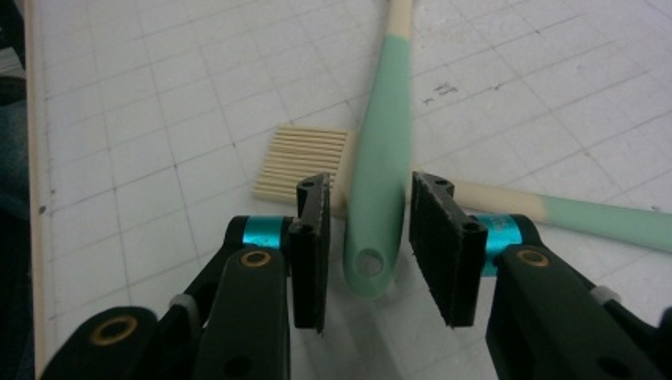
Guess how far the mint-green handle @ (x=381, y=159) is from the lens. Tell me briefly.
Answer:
The camera depth at the mint-green handle @ (x=381, y=159) is 10.0 centimetres.
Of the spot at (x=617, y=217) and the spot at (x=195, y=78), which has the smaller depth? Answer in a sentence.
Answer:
The nearer to the camera, of the spot at (x=617, y=217) and the spot at (x=195, y=78), is the spot at (x=617, y=217).
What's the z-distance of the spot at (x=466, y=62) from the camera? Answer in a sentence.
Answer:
The estimated depth of the spot at (x=466, y=62) from the camera is 14.7 centimetres.
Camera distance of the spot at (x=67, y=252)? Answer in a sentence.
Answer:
From the look of it, the spot at (x=67, y=252) is 11.9 centimetres from the camera.
